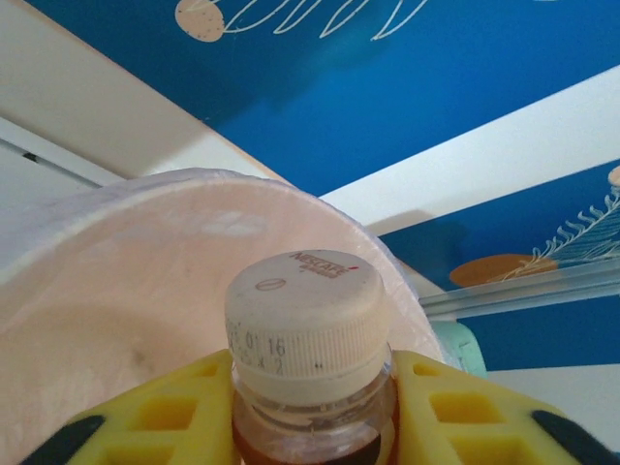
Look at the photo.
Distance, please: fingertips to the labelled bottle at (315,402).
0.030 m.
